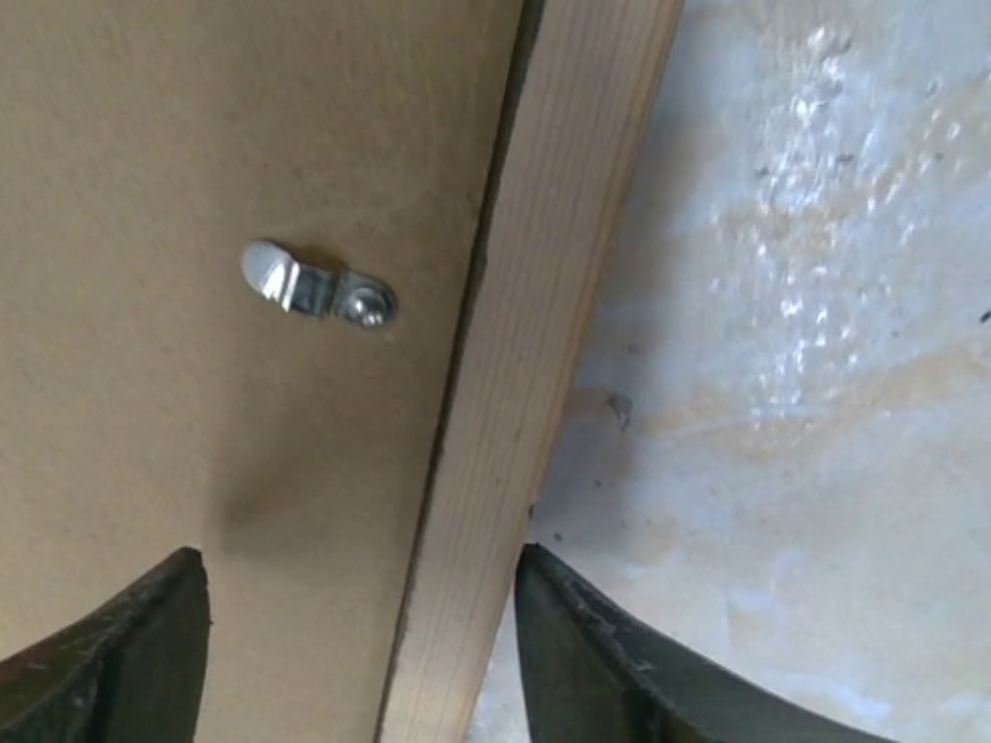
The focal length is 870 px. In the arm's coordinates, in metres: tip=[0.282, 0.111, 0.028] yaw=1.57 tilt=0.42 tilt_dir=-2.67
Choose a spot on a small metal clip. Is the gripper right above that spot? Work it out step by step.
Small metal clip: at (311, 290)
Going straight down, the gripper lands at: (368, 546)
Gap right in the image ≈ -0.008 m
Gap up in the image ≈ 0.047 m
Image right, in the arm's axes = (cos(yaw), sin(yaw)) = (cos(1.57), sin(1.57)) = (0.001, 1.000)
Image up, in the arm's axes = (-sin(yaw), cos(yaw)) = (-1.000, 0.001)
Move = gap right × image right + gap up × image up = -0.008 × (0.001, 1.000) + 0.047 × (-1.000, 0.001) = (-0.047, -0.008) m
Target = tip + move = (0.282, 0.111) + (-0.047, -0.008) = (0.235, 0.103) m
Distance to move = √((-0.047)² + (-0.008)²) = 0.048 m
Lined up (within 0.02 m)? 0.048 ≥ 0.02, so no
